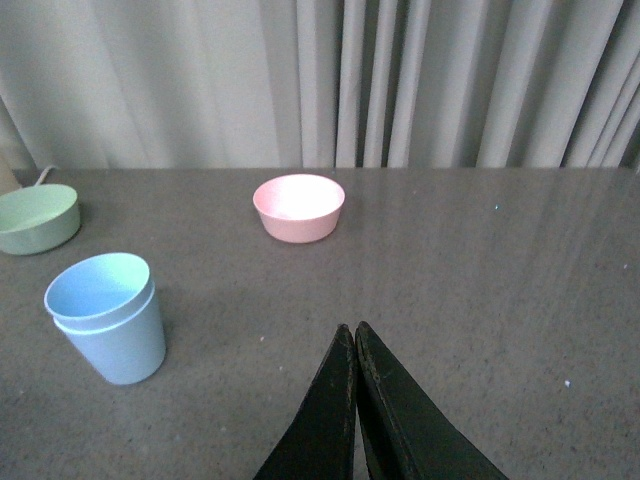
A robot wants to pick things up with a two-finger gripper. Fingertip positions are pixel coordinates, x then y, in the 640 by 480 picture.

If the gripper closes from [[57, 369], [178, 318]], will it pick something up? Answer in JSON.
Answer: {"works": false, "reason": "slips"}

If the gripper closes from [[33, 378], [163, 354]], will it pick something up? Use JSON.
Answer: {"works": false, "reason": "misses"}

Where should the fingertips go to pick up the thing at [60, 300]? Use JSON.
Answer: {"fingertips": [[50, 334], [164, 286]]}

